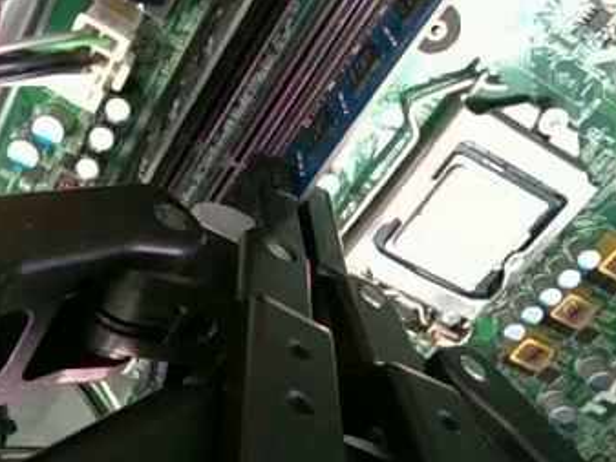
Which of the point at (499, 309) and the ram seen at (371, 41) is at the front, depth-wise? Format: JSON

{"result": "ram seen at (371, 41)"}

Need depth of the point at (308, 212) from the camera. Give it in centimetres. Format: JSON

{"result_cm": 15.3}

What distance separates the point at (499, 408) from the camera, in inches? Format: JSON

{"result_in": 4.6}

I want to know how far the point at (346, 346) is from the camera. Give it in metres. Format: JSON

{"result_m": 0.118}

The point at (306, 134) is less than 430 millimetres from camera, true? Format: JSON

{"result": true}

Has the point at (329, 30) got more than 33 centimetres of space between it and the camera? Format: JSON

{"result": false}

